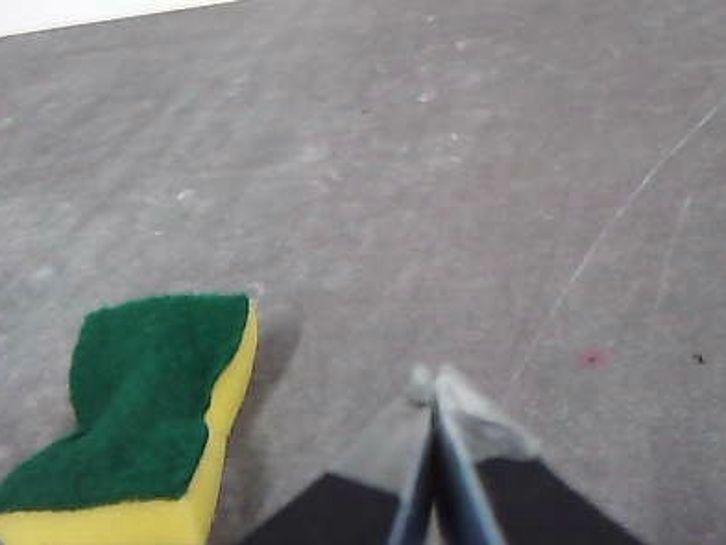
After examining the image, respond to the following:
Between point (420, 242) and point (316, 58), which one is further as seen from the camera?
point (316, 58)

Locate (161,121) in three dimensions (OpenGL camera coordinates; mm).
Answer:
(-137, 104, -582)

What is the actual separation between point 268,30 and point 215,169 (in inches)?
9.51

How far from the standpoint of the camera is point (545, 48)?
0.538 m

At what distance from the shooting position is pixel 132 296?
0.410 m

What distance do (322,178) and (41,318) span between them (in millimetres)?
157

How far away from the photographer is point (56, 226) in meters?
0.488

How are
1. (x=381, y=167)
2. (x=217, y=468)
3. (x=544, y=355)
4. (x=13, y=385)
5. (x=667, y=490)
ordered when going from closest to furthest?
(x=667, y=490) < (x=217, y=468) < (x=544, y=355) < (x=13, y=385) < (x=381, y=167)

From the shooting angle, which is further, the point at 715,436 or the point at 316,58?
the point at 316,58

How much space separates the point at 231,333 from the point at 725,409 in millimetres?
177

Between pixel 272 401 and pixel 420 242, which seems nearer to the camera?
pixel 272 401

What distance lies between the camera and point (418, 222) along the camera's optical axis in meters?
0.403

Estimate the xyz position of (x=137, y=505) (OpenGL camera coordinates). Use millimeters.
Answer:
(-66, -68, -257)

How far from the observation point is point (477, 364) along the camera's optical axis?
313 millimetres

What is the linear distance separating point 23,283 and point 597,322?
29.3cm

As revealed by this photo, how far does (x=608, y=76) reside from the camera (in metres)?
0.483

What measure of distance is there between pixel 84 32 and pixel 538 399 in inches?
26.58

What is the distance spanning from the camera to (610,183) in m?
0.389

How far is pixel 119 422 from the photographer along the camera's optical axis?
0.285 meters

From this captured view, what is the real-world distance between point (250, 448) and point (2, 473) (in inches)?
3.82

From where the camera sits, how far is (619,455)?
0.264 metres

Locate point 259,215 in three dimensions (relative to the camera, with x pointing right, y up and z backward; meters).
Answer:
(-0.054, 0.030, -0.444)

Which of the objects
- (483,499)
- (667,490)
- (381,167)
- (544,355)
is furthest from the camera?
(381,167)
